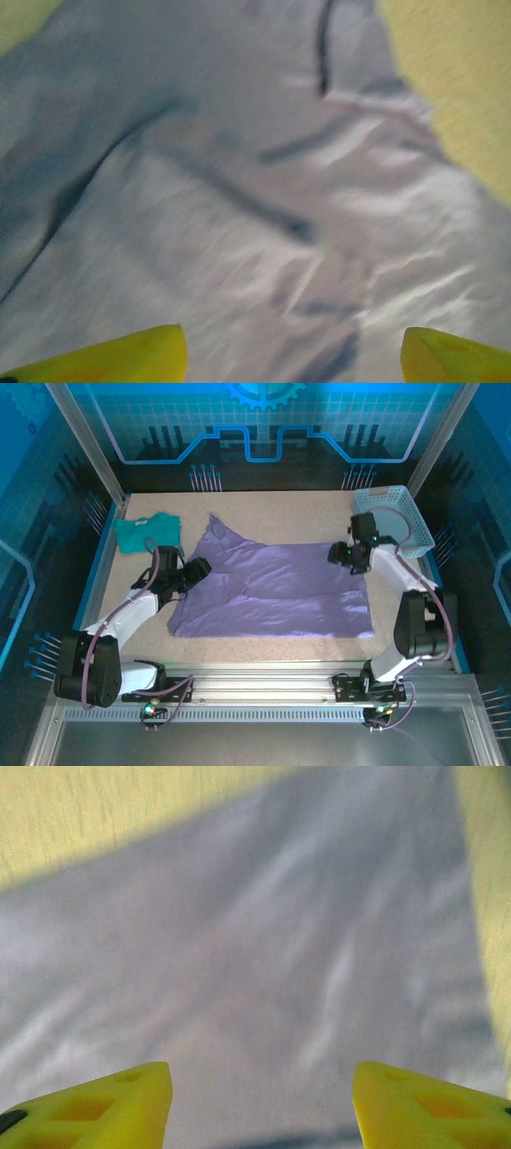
camera range to the cloth @ [297, 207]:
8.6 inches
